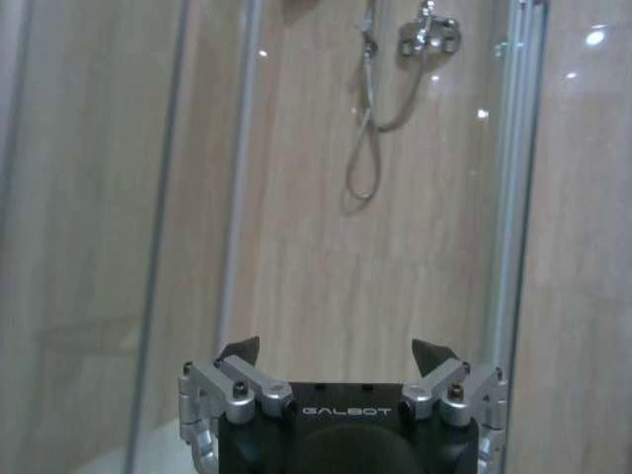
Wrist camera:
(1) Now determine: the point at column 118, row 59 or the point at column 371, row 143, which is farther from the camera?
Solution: The more distant is the point at column 371, row 143.
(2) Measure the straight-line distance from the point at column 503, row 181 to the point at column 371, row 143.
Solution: That's roughly 42.9 cm.
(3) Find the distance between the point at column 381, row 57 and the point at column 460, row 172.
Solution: Roughly 42.1 cm.
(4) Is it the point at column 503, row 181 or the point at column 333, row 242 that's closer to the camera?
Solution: The point at column 503, row 181 is closest.
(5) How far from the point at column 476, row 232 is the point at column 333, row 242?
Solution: 47.0 cm or so.
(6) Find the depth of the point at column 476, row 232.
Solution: Estimated at 101.3 cm.
